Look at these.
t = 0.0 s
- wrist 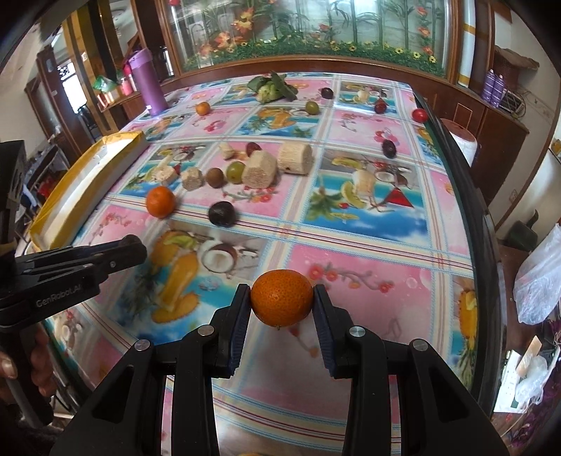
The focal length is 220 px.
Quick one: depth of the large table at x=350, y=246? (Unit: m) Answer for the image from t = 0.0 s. approx. 0.172 m
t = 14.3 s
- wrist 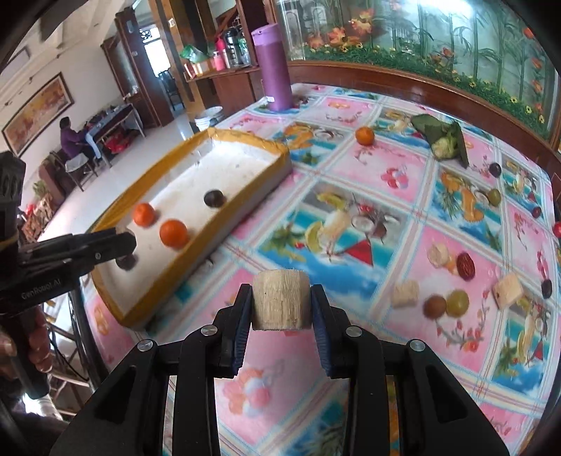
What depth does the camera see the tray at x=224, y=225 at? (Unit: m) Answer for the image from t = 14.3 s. approx. 0.224 m
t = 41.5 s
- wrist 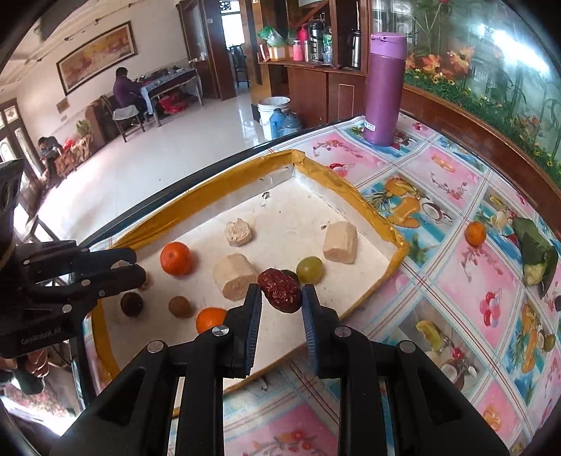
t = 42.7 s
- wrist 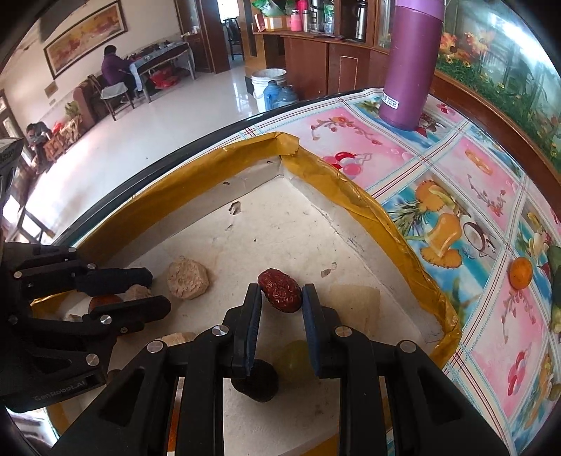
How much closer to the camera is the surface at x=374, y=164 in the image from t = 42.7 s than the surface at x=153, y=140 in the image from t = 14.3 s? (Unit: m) 2.520 m
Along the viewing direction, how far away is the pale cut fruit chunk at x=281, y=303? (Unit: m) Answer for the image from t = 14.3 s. approx. 0.100 m
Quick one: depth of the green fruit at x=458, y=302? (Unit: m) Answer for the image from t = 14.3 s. approx. 0.130 m
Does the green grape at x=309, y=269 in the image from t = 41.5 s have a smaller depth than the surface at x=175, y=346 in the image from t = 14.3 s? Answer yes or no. no
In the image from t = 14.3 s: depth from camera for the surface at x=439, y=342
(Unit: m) approx. 0.130 m
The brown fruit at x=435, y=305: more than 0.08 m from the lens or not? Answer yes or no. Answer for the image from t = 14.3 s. yes
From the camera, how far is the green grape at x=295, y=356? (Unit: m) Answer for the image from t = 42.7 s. approx. 0.099 m
